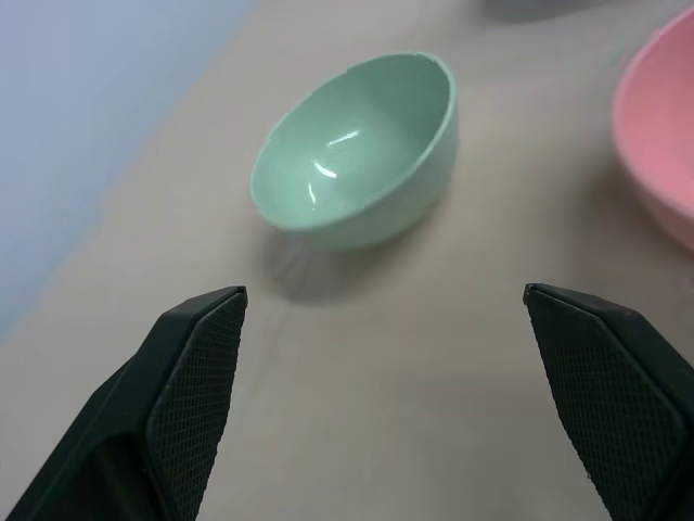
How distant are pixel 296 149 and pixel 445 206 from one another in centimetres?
11.4

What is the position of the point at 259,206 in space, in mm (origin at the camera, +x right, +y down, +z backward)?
(-51, -32, -250)

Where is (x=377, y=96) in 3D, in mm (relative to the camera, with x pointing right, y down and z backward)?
(20, -110, -282)

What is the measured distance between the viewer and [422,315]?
8.34 inches

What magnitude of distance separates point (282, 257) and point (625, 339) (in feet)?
0.803

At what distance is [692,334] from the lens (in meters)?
0.146

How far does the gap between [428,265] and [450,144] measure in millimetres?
63

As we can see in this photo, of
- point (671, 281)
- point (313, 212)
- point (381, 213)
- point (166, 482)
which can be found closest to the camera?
point (166, 482)

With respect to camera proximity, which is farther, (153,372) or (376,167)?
(376,167)

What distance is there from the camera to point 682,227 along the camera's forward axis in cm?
13.7

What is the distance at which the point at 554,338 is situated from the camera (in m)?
0.089

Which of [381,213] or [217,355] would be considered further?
[381,213]

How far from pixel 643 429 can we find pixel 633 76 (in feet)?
0.533

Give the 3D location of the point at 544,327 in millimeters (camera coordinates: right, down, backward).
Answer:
(43, 14, -93)

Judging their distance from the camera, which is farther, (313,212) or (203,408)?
(313,212)

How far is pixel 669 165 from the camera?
0.604 ft

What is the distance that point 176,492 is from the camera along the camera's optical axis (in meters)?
0.063

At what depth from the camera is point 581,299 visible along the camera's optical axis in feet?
0.273

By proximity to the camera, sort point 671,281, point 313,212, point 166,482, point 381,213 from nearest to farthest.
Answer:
point 166,482, point 671,281, point 381,213, point 313,212

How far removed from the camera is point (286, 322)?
0.854 feet

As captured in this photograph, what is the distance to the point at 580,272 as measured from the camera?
0.588 ft

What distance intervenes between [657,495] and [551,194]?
0.172 metres

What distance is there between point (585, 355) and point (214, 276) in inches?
11.33
